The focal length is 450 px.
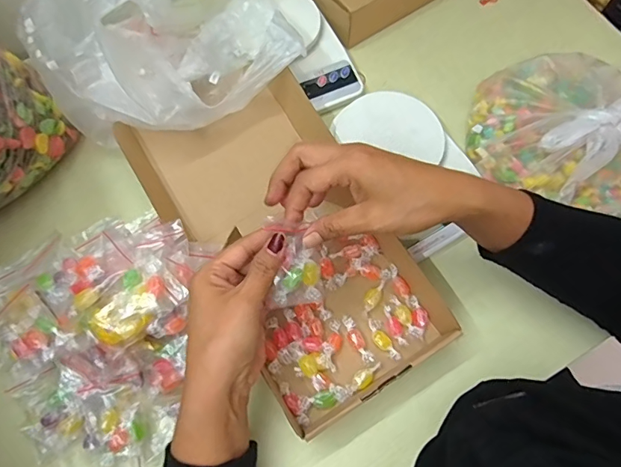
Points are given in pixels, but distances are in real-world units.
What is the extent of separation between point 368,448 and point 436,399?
77mm

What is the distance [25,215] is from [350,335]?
361 millimetres

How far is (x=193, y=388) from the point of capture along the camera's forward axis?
31.1 cm

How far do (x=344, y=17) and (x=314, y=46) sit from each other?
4.5 cm

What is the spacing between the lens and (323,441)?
402 mm

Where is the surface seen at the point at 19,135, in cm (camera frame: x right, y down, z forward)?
(-26.7, -9.0, 41.2)

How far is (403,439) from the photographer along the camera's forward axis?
405 millimetres

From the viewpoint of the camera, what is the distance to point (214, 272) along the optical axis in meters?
0.338

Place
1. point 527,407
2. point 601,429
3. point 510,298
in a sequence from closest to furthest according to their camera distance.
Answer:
point 601,429, point 527,407, point 510,298

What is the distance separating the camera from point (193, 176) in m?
0.484

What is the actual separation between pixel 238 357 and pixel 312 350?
0.115m

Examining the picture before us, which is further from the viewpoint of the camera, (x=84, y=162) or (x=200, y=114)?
(x=84, y=162)

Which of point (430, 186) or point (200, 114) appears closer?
point (430, 186)

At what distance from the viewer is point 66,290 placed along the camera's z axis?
39.0 cm

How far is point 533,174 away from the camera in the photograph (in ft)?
1.480

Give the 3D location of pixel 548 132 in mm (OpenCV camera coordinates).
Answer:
(231, -98, 437)

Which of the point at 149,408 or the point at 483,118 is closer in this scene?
the point at 149,408

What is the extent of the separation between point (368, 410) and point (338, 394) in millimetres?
34

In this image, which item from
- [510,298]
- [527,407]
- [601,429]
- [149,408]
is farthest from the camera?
[510,298]

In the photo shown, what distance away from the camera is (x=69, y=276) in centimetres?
39.2

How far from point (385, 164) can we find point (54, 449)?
365mm

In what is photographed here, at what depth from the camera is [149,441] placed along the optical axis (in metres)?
0.390

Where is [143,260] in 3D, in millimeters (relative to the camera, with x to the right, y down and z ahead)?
(-145, 23, 393)
